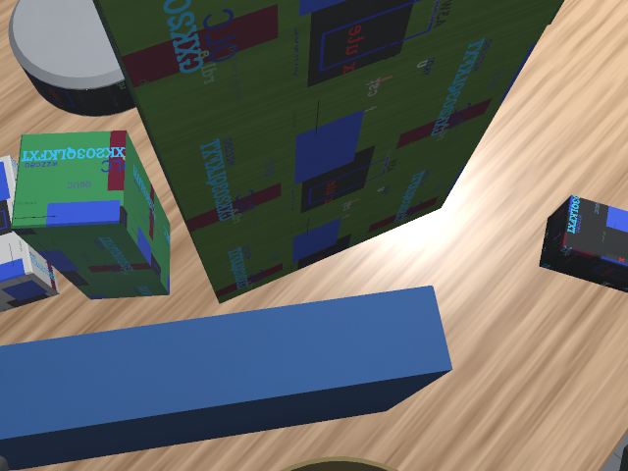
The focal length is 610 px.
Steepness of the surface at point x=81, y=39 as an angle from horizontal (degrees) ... 0
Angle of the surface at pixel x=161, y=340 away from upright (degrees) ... 90
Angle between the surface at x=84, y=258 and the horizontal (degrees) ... 90
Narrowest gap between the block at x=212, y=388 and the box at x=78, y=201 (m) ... 0.047
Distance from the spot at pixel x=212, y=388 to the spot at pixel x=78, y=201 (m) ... 0.095
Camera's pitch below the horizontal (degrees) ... 69
